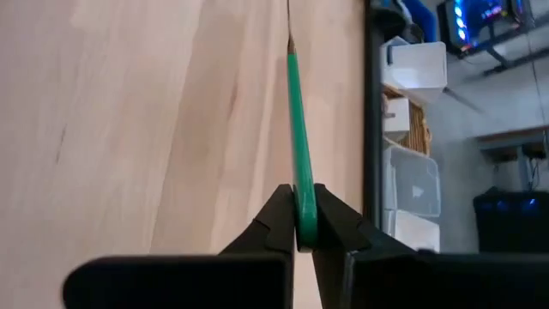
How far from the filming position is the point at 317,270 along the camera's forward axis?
0.288 feet

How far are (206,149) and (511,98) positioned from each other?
418.1cm

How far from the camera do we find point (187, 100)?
0.254 m

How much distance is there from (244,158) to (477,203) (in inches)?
103.97

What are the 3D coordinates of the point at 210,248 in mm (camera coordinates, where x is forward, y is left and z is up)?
(240, 55, -81)

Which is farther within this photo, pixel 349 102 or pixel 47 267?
pixel 349 102

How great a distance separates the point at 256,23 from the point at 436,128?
7.426 ft

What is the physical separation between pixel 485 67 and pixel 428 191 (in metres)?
2.309

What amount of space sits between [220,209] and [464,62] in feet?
10.779

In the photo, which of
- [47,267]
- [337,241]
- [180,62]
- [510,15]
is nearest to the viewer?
[337,241]

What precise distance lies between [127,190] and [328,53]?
29.6cm

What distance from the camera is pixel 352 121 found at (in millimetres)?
375

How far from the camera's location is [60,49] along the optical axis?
0.680 ft

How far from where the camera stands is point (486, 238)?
214.6 centimetres

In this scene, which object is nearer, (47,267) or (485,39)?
(47,267)

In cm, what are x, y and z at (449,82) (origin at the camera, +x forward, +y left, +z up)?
(245.6, -157.3, 64.1)

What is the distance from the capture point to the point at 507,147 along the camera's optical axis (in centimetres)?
240.0

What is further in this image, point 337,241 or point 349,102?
point 349,102

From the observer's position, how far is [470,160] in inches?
93.81

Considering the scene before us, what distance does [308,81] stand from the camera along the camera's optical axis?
343 mm

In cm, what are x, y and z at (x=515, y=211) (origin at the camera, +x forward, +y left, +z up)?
(202.7, -178.2, -42.1)

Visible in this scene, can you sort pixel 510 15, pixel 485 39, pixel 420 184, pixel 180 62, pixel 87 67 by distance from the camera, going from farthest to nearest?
1. pixel 485 39
2. pixel 510 15
3. pixel 420 184
4. pixel 180 62
5. pixel 87 67

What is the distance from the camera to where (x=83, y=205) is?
19.7 centimetres
